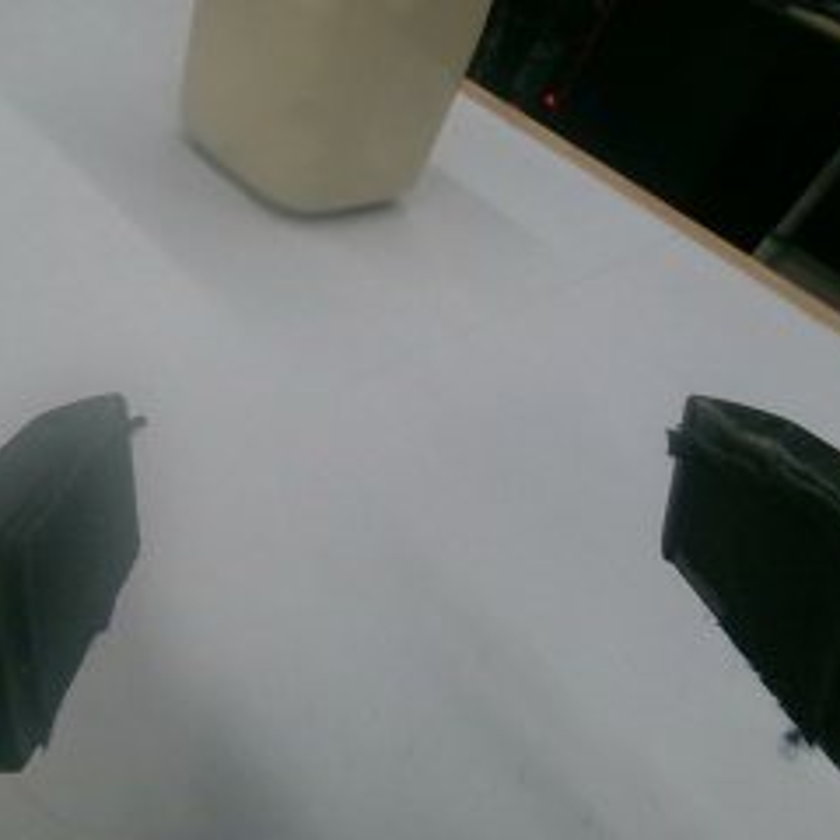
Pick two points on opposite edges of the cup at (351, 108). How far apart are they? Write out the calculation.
Physical size ≈ 10.0 cm
Edges: (180, 108), (449, 108)
Size in pixels = 449 - 180 = 269 px
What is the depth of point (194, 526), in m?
0.164
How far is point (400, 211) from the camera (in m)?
0.313
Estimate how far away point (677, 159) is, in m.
1.574
